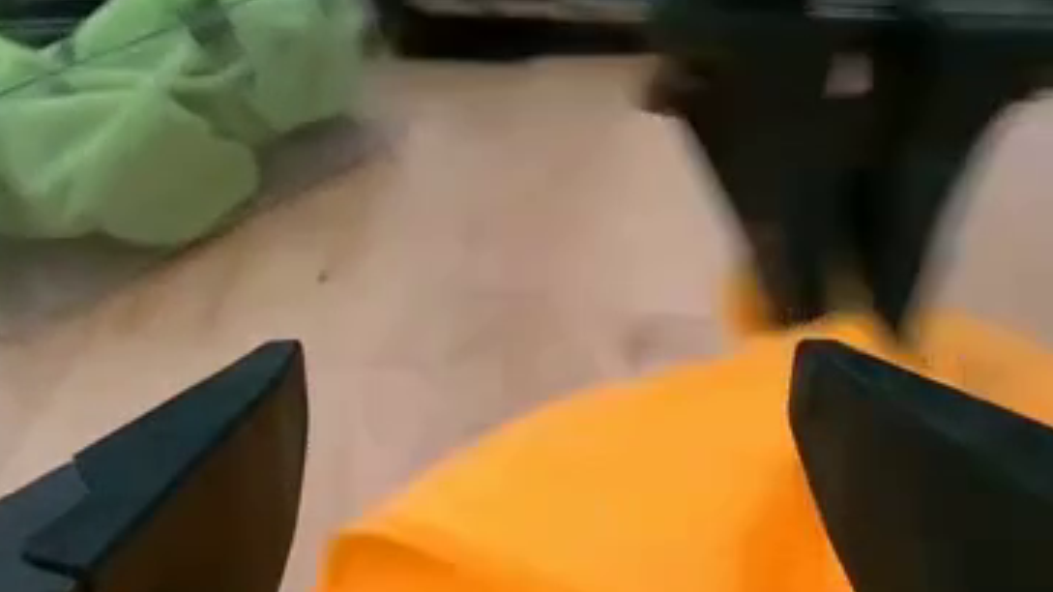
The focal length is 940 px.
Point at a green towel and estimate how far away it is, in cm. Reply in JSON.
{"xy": [137, 111], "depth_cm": 37.4}
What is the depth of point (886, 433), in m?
0.087
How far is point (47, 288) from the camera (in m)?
0.394
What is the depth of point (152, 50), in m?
0.389
